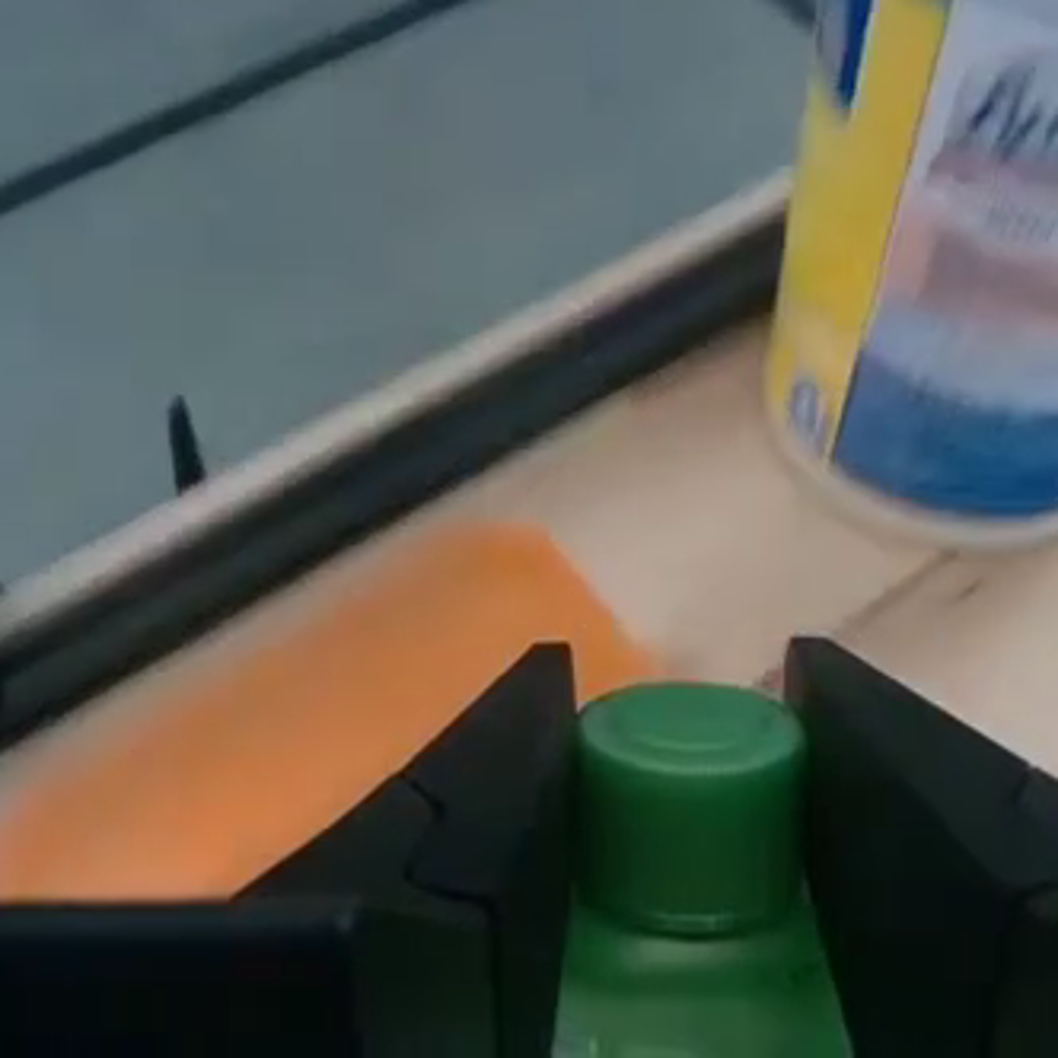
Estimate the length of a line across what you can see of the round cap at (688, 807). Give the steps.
True size ≈ 2.1 cm
Edge pixels: (685, 935), (692, 687)
Size in pixels = √((692 − 685)² + (935 − 687)²) = 248 px
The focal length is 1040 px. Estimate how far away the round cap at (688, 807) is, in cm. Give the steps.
Depth = focal length × true size ÷ size in pixels = 1040 × 2.1 ÷ 248 = 8.8 cm
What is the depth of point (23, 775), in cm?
26.5
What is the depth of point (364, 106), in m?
1.765
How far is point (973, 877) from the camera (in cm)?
6.3
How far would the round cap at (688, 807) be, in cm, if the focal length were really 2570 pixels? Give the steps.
Depth = focal length × true size ÷ size in pixels = 2570 × 2.1 ÷ 248 = 21.8 cm
